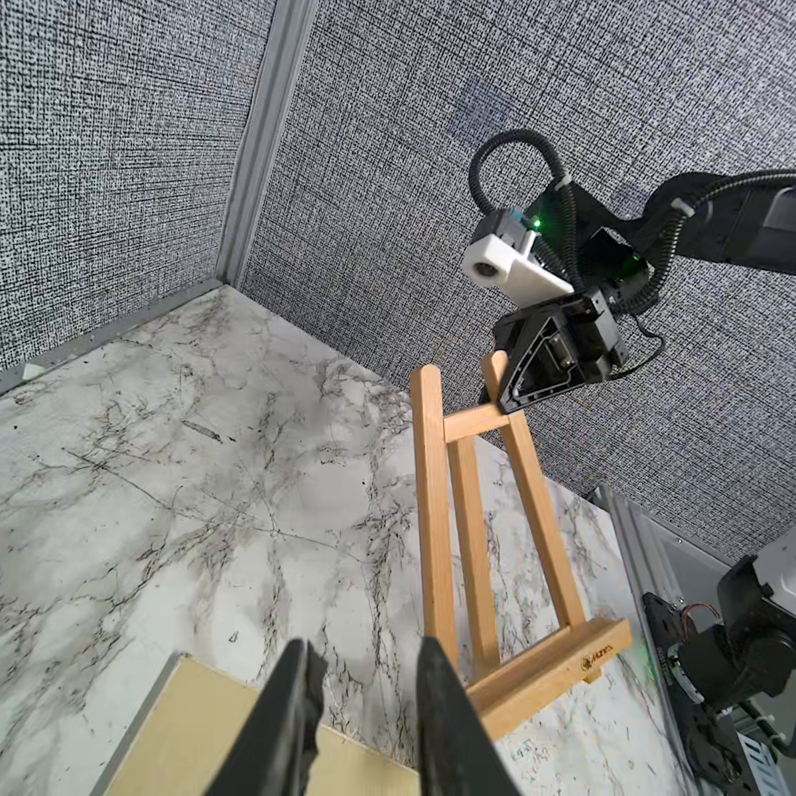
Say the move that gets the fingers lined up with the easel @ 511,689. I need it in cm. 10.7cm right, 20.8cm down
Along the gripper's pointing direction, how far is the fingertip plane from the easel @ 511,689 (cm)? 12.4cm
